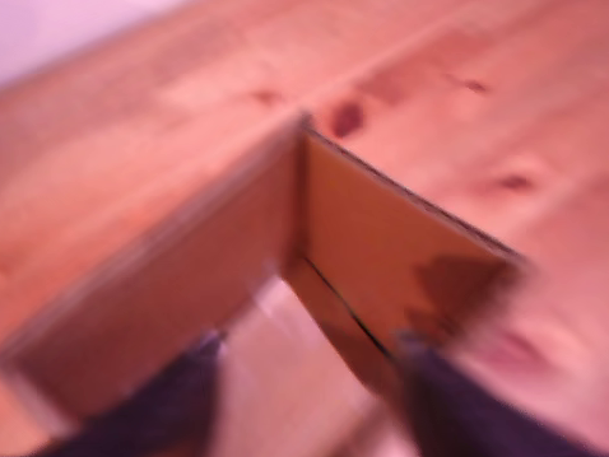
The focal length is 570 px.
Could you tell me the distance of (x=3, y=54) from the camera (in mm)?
477

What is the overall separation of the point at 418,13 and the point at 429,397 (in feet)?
1.613

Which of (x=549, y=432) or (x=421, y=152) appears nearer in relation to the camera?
(x=549, y=432)

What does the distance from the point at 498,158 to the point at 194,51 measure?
10.93 inches

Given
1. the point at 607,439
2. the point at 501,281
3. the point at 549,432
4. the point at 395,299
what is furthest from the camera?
the point at 607,439

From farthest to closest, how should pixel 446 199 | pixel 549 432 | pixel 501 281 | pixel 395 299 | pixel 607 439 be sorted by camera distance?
pixel 446 199 > pixel 607 439 > pixel 395 299 > pixel 501 281 > pixel 549 432

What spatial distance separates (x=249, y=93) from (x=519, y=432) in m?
0.430

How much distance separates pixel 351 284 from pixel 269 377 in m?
0.073

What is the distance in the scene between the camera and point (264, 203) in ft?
0.851

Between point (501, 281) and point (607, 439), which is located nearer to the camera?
point (501, 281)

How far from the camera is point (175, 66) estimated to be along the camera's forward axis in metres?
0.503

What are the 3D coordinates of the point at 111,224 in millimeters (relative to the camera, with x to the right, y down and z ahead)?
(-141, -3, 415)

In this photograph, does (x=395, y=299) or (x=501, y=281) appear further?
(x=395, y=299)

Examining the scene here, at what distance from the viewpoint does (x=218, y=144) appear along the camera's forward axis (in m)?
0.453

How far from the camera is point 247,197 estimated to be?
0.244 metres

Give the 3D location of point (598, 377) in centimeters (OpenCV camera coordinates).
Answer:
(17.3, 8.8, 34.9)

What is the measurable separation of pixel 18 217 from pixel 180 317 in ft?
0.722

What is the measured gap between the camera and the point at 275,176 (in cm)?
24.8

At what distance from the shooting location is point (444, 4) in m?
0.536

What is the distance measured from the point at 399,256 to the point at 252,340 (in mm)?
135

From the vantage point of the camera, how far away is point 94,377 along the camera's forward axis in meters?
0.227

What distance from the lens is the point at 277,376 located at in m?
0.334

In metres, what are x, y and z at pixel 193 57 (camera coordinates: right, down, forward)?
(-0.099, -0.152, 0.508)
